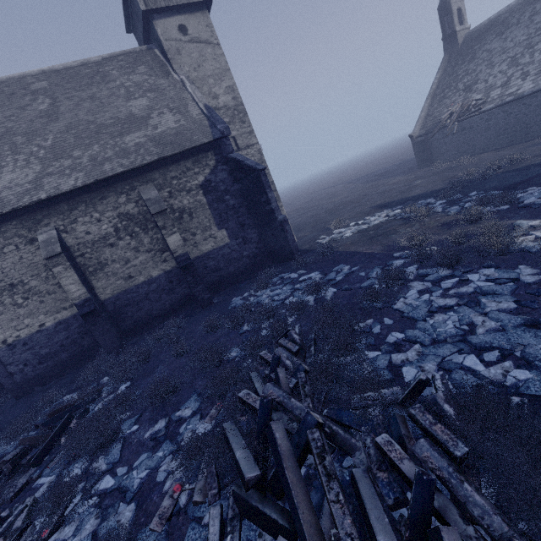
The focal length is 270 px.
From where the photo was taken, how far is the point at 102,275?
12.1 meters

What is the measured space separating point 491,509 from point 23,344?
1521cm

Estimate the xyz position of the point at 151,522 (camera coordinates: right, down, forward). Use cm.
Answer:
(-173, 368, 395)

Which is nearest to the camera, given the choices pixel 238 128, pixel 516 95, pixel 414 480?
pixel 414 480

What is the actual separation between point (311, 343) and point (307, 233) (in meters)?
13.5

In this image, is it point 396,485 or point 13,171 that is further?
point 13,171

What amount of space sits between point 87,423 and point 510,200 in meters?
14.6

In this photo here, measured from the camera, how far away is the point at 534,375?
12.4 ft

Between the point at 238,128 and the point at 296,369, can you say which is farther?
the point at 238,128

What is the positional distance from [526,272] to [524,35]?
2365cm

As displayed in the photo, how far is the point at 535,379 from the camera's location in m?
3.73

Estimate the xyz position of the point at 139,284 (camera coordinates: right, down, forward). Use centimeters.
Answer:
(-616, 65, 1267)

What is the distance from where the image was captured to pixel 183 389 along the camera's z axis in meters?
7.16

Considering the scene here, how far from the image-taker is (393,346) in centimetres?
541

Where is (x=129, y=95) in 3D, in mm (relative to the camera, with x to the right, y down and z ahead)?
(-6992, -8713, 13438)

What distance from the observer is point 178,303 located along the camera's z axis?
44.1ft

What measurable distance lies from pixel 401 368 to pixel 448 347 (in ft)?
2.98

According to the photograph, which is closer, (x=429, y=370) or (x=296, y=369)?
(x=429, y=370)

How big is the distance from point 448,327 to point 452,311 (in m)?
0.62

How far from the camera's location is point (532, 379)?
12.3 feet

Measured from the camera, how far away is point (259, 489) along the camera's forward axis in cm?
381

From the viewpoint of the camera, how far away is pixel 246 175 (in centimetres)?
1323

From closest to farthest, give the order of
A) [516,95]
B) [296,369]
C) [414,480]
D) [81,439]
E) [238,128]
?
[414,480]
[296,369]
[81,439]
[238,128]
[516,95]
